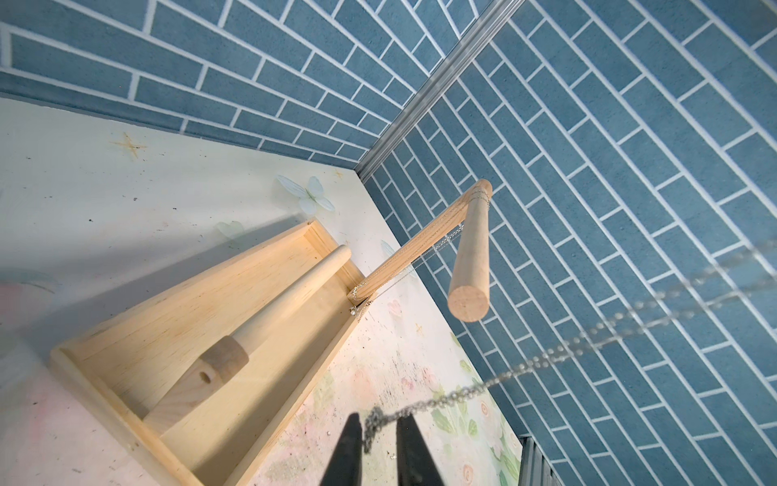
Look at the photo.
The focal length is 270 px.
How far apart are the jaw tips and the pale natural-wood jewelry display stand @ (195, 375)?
9.2 cm.
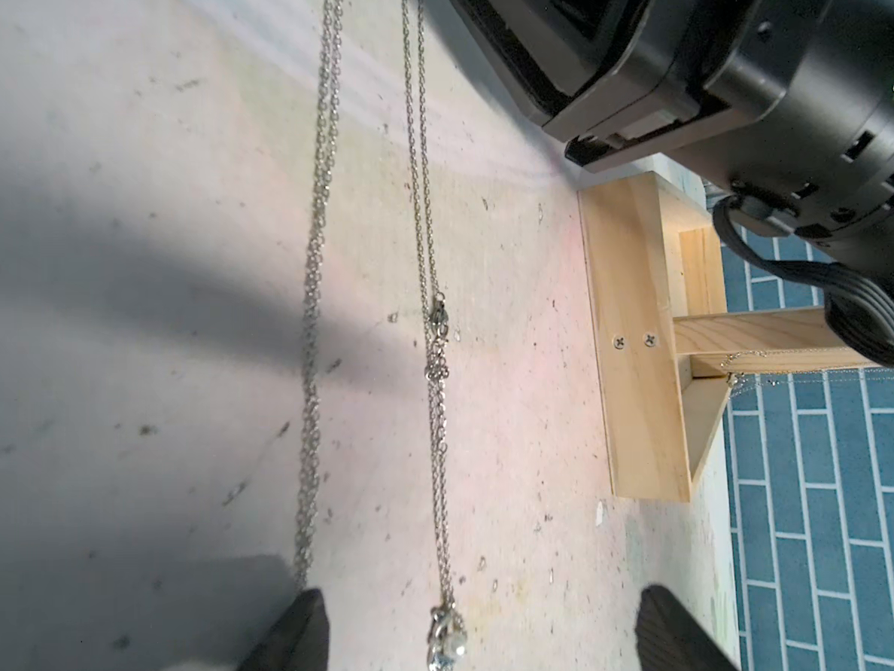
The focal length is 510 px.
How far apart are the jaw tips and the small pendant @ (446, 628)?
5.1 cm.
